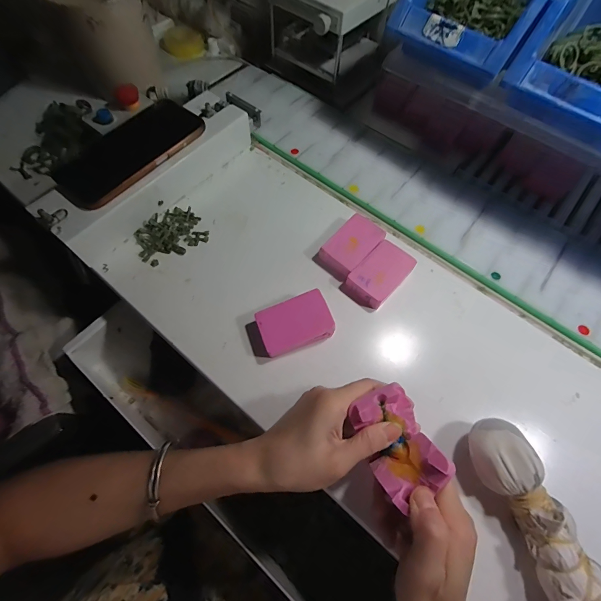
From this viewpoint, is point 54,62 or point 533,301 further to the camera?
point 54,62

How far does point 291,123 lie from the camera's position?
0.463 metres

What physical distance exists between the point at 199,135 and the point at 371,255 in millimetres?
242

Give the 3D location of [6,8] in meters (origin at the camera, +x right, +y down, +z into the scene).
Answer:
(-0.427, -0.424, 0.484)

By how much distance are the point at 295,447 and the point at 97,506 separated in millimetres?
152

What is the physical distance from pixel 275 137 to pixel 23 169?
0.321 metres

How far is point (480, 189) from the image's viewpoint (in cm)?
43.3

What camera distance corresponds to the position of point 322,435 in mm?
238

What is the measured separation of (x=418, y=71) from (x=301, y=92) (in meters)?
0.191

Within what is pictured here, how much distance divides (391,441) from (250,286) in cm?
20.0

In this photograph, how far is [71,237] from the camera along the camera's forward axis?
1.069 feet

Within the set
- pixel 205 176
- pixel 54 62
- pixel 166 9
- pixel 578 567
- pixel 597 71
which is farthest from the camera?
pixel 166 9

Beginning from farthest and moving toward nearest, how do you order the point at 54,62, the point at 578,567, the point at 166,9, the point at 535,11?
the point at 166,9 > the point at 54,62 > the point at 535,11 > the point at 578,567

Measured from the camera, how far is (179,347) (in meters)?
0.326

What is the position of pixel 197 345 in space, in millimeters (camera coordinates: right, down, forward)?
(-102, 44, 328)

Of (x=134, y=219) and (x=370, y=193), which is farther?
(x=370, y=193)

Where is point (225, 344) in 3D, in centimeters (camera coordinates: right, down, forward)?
(-7.5, 4.3, 33.0)

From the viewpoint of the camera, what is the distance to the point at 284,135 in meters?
0.450

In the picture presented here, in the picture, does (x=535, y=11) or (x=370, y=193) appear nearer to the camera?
(x=535, y=11)

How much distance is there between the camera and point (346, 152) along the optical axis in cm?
43.9

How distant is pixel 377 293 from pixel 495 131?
302 millimetres

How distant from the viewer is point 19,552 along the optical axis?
232 millimetres

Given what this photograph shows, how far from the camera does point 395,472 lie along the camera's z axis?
234mm
